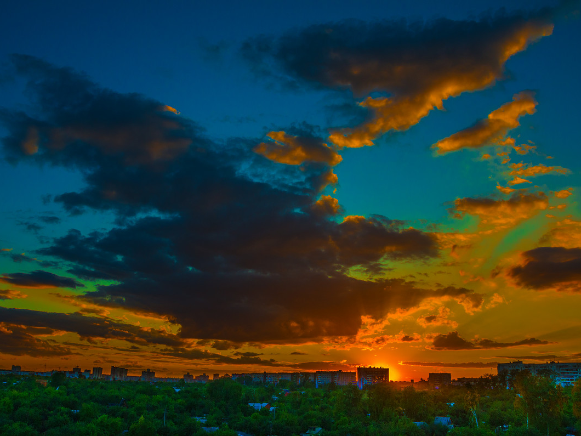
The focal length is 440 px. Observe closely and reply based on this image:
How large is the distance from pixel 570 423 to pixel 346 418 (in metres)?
36.7

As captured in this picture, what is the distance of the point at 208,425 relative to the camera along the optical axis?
75.9m

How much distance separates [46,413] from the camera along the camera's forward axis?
7844 cm

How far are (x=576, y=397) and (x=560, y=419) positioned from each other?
8.25 meters

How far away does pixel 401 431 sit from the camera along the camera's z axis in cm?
6733

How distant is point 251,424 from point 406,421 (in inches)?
1039

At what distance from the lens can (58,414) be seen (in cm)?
7174

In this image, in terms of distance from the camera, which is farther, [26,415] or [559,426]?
[26,415]

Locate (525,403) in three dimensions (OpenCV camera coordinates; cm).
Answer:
(3163, 2479, 5923)

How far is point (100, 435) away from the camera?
56.5 meters

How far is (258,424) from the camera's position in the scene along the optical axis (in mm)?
76660

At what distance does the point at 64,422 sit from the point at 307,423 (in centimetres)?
3875

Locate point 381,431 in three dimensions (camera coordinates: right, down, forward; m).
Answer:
(14.08, 32.93, 68.65)

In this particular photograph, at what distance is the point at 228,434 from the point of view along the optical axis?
57949mm

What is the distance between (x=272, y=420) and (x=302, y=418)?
19.7 ft

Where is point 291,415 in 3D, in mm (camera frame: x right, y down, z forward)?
(188, 33982, 76906)

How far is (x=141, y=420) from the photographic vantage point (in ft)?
200

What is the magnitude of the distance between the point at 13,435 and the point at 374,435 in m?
48.0

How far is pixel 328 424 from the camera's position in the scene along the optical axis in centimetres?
7820
